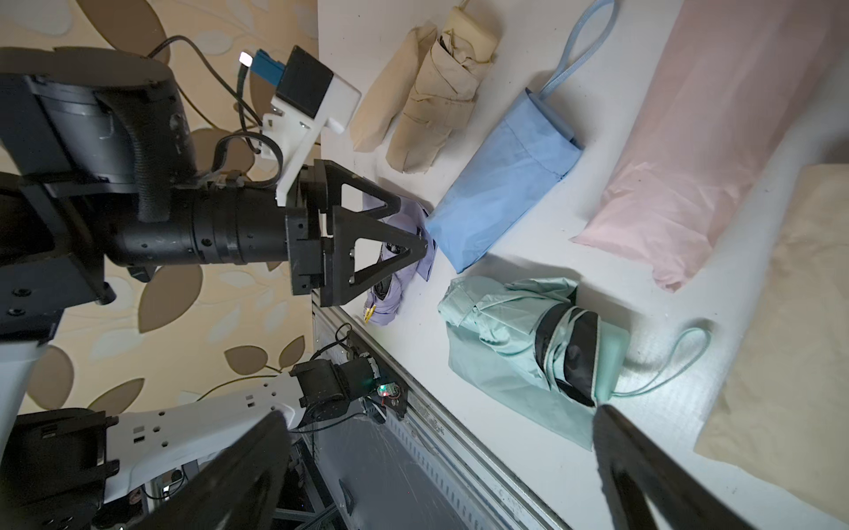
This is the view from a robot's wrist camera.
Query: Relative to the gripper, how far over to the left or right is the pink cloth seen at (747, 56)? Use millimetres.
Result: 152 millimetres right
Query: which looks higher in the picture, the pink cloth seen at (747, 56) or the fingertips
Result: the pink cloth seen at (747, 56)
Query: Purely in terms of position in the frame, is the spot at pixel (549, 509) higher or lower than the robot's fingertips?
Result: lower
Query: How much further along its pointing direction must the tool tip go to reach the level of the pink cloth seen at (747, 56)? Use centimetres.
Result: 10.9 centimetres
